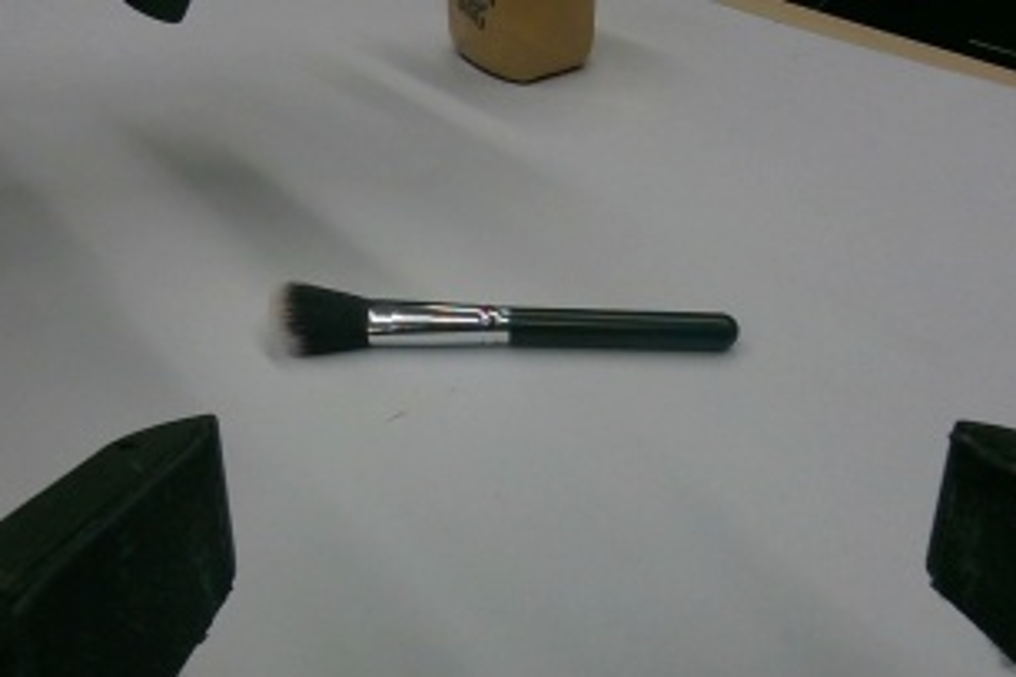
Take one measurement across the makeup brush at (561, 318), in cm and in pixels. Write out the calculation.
Real size ~ 14.4 cm
Opposite edges: (283, 318), (732, 318)
Size in pixels = 732 - 283 = 449 px
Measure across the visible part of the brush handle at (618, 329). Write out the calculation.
Real size ~ 7.3 cm
Opposite edges: (509, 327), (734, 332)
Size in pixels = sqrt((734 - 509)**2 + (332 - 327)**2) = 225 px
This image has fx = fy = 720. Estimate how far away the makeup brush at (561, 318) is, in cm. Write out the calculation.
Depth = focal length * real size / size in pixels = 720 * 14.4 / 449 = 23.1 cm
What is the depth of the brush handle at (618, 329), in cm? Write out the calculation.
Depth = focal length * real size / size in pixels = 720 * 7.3 / 225 = 23.4 cm
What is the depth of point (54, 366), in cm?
23.0
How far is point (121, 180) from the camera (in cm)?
31.1
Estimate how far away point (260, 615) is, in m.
0.171
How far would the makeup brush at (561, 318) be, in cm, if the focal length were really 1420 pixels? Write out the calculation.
Depth = focal length * real size / size in pixels = 1420 * 14.4 / 449 = 45.5 cm
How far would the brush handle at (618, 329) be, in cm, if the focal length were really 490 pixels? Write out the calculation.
Depth = focal length * real size / size in pixels = 490 * 7.3 / 225 = 15.9 cm
